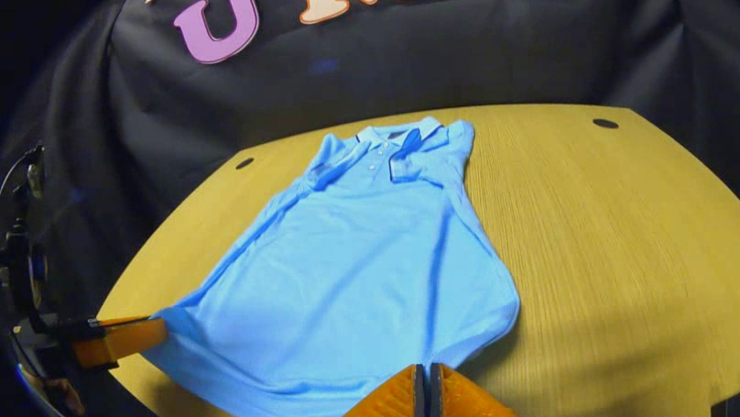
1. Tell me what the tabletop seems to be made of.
It seems to be made of wood or a wood-grain laminate.
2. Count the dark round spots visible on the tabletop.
There are two dark round spots on the tabletop.
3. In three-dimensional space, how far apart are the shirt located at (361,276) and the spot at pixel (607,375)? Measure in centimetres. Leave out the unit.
23.9
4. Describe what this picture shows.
A light blue polo shirt lies on a yellowish wood-grain table in front of black fabric, with orange gripper fingers in view at the bottom and an orange-tipped gripper holding the shirt's lower left corner.
